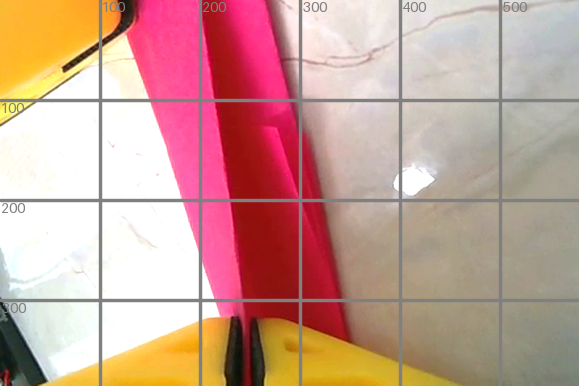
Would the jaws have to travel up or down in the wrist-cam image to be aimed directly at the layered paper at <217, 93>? up
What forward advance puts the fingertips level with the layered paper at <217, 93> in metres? 0.017 m
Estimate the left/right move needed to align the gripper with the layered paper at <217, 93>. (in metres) left by 0.005 m
